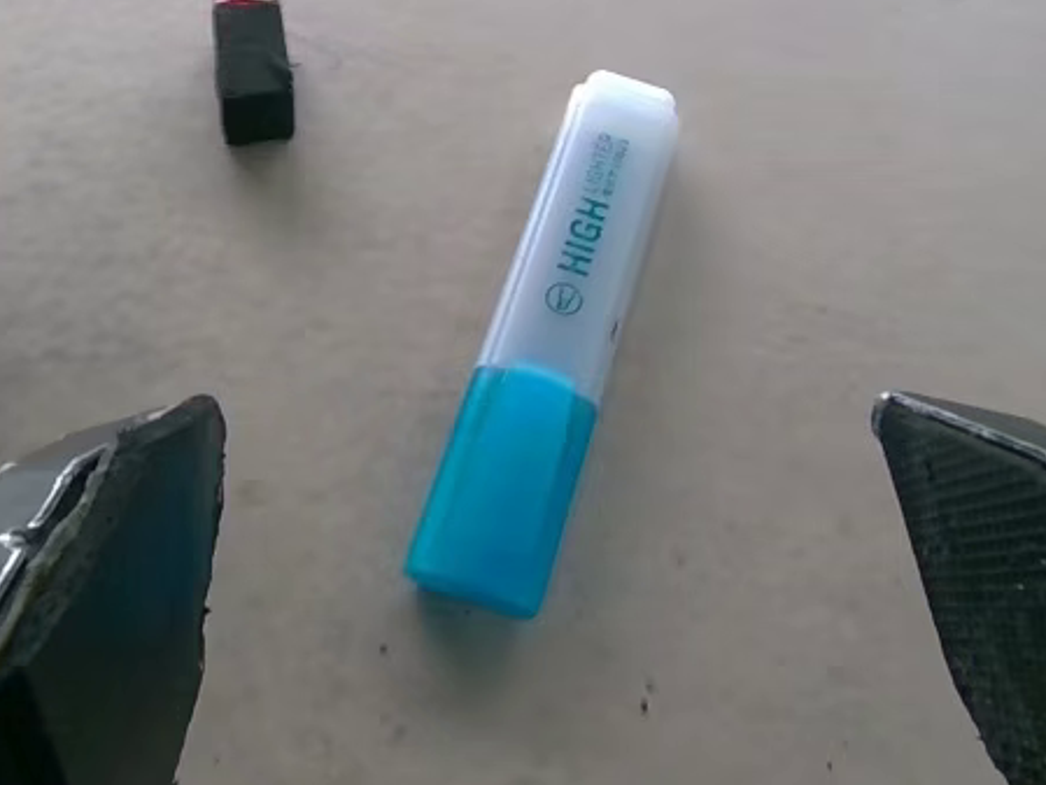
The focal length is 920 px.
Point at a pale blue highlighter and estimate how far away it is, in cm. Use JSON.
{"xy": [492, 522], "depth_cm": 14.2}
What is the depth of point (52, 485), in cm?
7.2
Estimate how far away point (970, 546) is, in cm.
8.3
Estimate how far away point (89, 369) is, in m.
0.162
